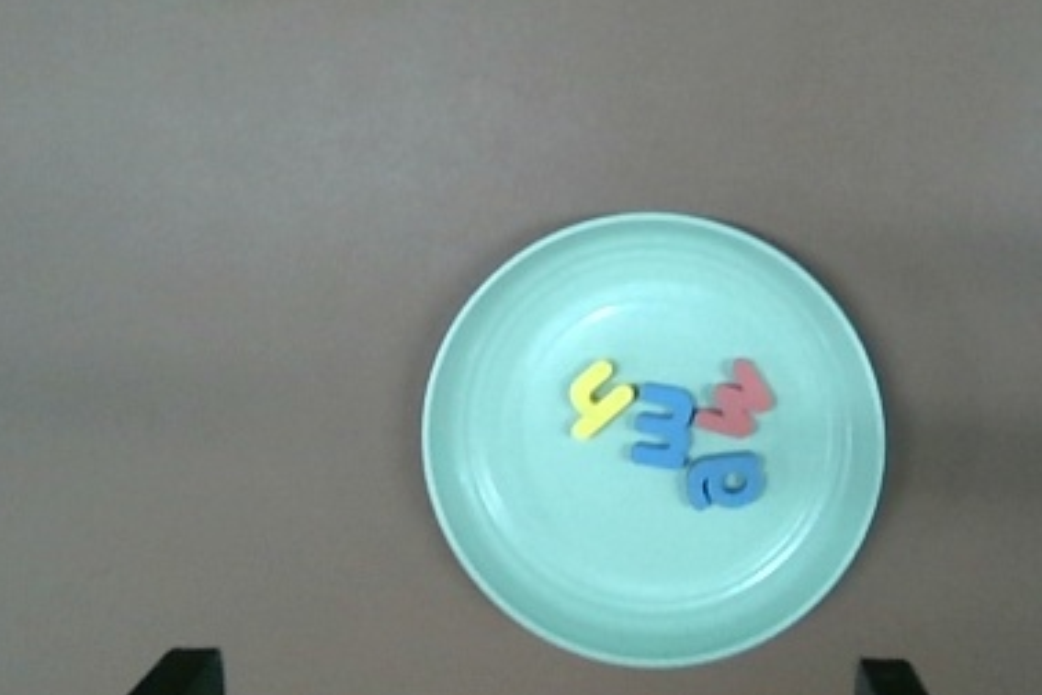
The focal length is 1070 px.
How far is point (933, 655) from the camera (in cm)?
48.8
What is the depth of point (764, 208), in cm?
47.4
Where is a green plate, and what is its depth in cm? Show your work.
Location: (585, 541)
Edge pixels: (423, 439), (883, 439)
Apparent size = 883 − 423 = 460 px
Real size ≈ 20.0 cm
Distance = focal length × real size / apparent size = 1070 × 20.0 / 460 = 46.5 cm
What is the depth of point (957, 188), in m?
0.47
